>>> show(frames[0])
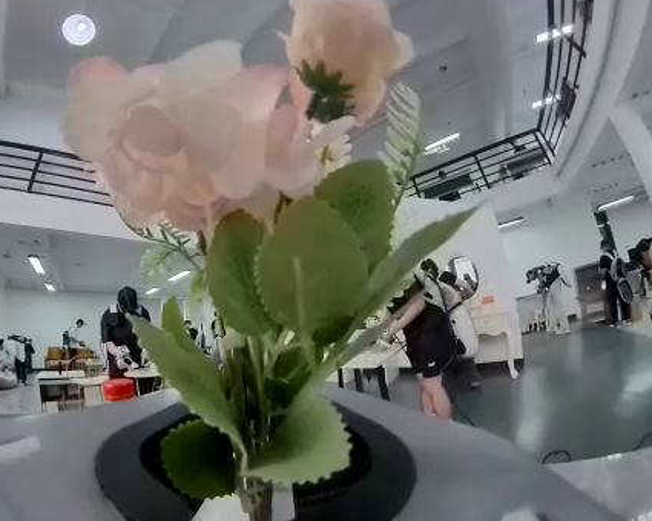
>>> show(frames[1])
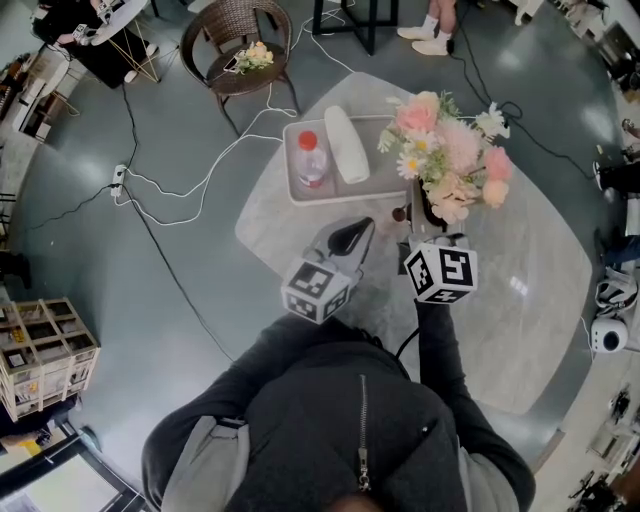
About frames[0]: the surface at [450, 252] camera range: 319 centimeters.
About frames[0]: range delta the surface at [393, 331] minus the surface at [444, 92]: -378 centimeters.
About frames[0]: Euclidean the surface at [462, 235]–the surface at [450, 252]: 29 centimeters.
